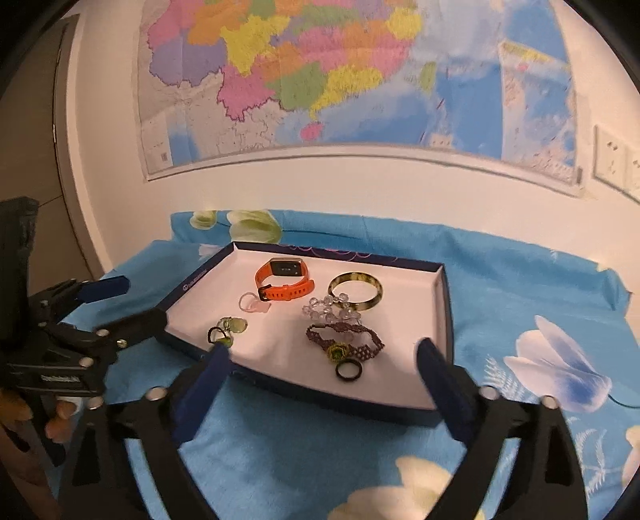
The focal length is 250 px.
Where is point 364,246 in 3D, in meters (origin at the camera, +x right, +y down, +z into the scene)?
(0.063, -0.044, 0.356)

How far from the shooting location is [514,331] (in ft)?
0.65

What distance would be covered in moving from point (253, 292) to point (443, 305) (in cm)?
21.9

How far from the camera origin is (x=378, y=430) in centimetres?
14.8

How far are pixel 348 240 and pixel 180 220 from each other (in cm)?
40.6

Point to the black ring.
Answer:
[348, 370]

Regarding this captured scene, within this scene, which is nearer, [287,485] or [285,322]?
[287,485]

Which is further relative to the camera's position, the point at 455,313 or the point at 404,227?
the point at 404,227

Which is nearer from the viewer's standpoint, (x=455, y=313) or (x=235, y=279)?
(x=455, y=313)

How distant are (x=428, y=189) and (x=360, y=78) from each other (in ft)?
0.61

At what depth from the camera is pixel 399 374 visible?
0.19 m

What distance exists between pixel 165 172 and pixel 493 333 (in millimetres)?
695

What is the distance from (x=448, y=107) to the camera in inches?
9.05

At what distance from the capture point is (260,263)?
13.64 inches

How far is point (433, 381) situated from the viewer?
0.281 ft

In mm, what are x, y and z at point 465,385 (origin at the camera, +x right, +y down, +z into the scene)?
(51, 39, 70)

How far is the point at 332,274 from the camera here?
30.4 cm

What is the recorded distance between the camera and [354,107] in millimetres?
278
